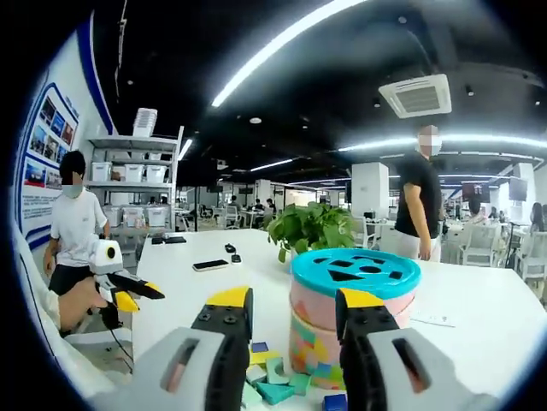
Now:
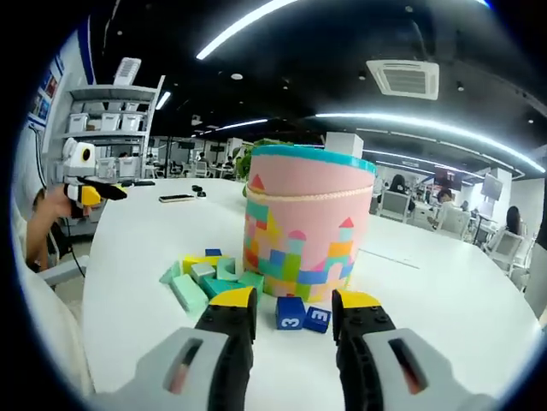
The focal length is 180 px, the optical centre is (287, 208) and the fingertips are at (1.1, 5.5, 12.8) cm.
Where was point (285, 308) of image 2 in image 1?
[331, 403]
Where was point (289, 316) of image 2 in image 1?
[334, 407]
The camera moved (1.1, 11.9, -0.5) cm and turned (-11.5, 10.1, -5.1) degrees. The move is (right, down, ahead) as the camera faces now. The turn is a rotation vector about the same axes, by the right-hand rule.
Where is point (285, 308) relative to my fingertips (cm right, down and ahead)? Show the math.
In image 1: (331, 403)
Lens distortion: too large to triangulate
Estimated depth ≈ 17.7 cm
Right of the camera ≈ -0.2 cm
Down from the camera ≈ 11.0 cm
Offset = (right, down, depth) − fingertips = (-0.2, 11.0, 17.7) − (1.1, 5.5, 12.8) = (-1.3, 5.5, 4.9) cm
Is that point where the fingertips would close? no
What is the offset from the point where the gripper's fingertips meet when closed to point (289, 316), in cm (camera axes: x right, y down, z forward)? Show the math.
In image 1: (334, 407)
Lens distortion: too large to triangulate
Estimated depth ≈ 16.8 cm
Right of the camera ≈ 0.2 cm
Down from the camera ≈ 11.5 cm
Offset = (right, down, depth) − fingertips = (0.2, 11.5, 16.8) − (1.1, 5.5, 12.8) = (-0.9, 6.0, 4.0) cm
Is that point where the fingertips would close? no
